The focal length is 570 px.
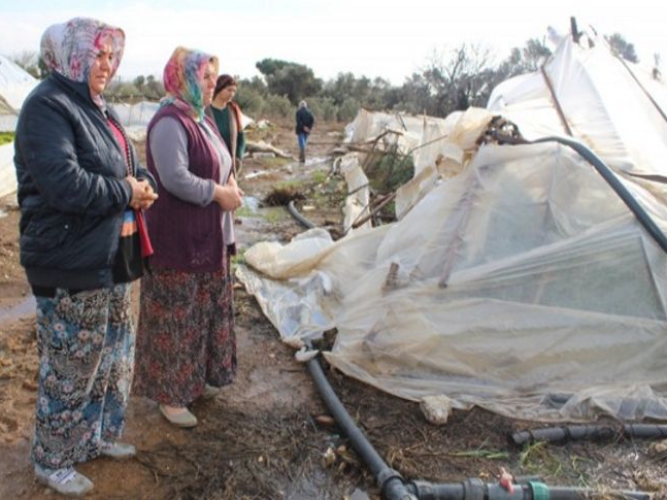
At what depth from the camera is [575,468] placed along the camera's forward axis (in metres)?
2.59

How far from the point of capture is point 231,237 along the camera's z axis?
109 inches

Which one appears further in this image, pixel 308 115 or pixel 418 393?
pixel 308 115

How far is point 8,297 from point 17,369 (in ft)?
4.63

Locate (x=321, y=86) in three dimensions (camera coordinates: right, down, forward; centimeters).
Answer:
(-69, -895, 3122)

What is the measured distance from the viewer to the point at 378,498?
2376 mm

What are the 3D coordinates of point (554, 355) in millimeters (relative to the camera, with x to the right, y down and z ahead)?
(1161, 555, 3080)

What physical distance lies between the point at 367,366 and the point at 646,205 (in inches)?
71.6

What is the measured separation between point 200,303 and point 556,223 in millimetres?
2033

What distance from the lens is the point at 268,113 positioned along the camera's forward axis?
78.5 feet

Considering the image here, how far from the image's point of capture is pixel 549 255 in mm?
3161

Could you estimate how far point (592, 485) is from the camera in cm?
245

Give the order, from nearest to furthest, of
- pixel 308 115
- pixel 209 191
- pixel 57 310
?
pixel 57 310 → pixel 209 191 → pixel 308 115

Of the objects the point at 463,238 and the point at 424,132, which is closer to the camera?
the point at 463,238

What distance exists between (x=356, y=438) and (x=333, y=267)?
1838 mm

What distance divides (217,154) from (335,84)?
3095 cm

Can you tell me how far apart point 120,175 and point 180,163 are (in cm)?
35

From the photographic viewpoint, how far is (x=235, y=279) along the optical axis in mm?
4854

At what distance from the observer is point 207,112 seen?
12.2 ft

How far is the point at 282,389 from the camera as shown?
3222 mm

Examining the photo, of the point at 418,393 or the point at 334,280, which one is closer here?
the point at 418,393

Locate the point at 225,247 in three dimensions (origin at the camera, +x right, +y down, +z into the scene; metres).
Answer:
(-0.51, -0.01, 2.67)

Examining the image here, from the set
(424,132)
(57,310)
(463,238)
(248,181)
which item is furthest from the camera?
(248,181)
